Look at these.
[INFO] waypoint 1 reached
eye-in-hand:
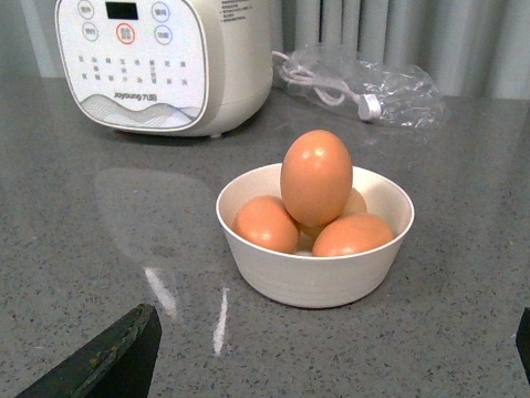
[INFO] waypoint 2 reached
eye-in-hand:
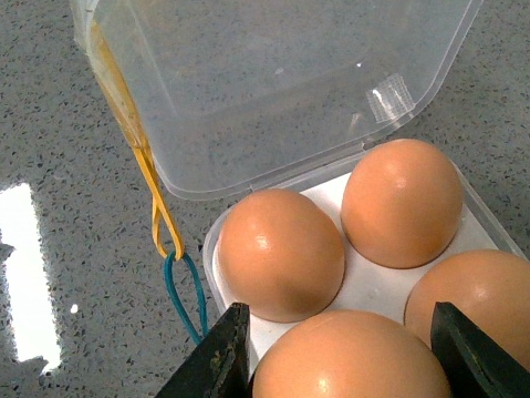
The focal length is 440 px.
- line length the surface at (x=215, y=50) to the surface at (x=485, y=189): 162 mm
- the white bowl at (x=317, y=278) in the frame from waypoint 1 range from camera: 226 mm
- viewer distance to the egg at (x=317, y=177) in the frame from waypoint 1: 243 mm
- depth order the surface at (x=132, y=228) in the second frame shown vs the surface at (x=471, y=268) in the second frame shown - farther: the surface at (x=132, y=228) in the second frame shown
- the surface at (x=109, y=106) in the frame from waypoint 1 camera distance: 451 mm
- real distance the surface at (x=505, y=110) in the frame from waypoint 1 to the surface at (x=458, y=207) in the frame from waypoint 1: 318 mm
